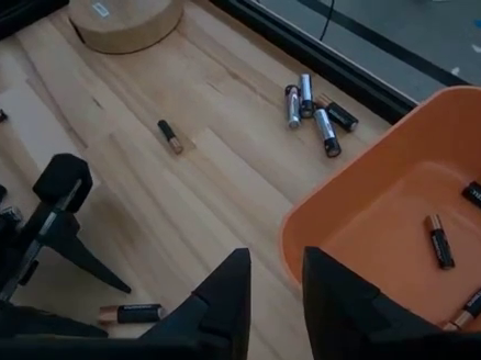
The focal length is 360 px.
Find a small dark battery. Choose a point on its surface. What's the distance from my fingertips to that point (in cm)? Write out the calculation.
Where the fingertips would meet: at (267, 259), depth ≈ 10.9 cm
Small dark battery: at (439, 240), depth ≈ 27.6 cm
Ahead = object depth - fingertip depth = 27.6 - 10.9 = 16.7 cm
Right of the fingertips ≈ 15.0 cm
Down from the fingertips ≈ 1.4 cm
Straight-line distance = sqrt(ahead^2 + right^2 + down^2) = sqrt(16.7^2 + 15.0^2 + 1.4^2) = 22.5 cm
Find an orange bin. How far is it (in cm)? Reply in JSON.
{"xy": [446, 148], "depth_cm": 29.9}
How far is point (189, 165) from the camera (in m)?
0.350
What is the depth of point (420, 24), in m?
1.622
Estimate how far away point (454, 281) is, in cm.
26.8
